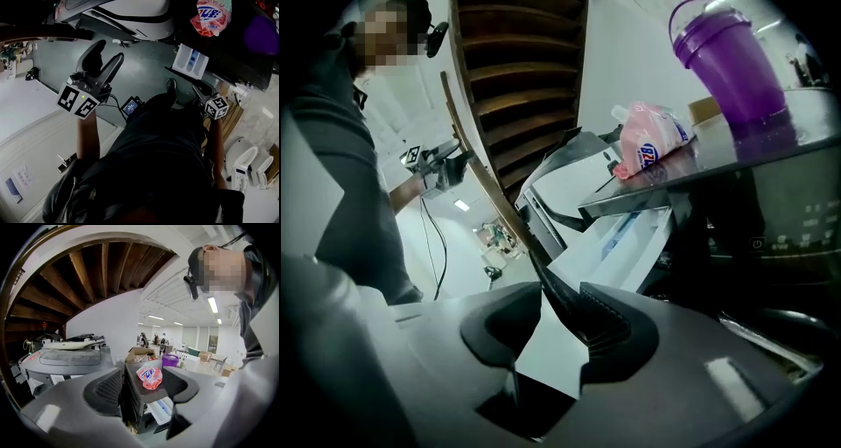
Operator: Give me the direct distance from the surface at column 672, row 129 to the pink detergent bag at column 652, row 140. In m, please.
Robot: 0.06 m
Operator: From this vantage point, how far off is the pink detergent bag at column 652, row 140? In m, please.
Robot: 0.18 m
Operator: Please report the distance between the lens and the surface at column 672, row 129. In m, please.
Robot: 0.17 m
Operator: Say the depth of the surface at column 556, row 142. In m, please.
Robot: 1.56 m
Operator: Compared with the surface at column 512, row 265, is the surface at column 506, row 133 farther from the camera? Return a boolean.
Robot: False
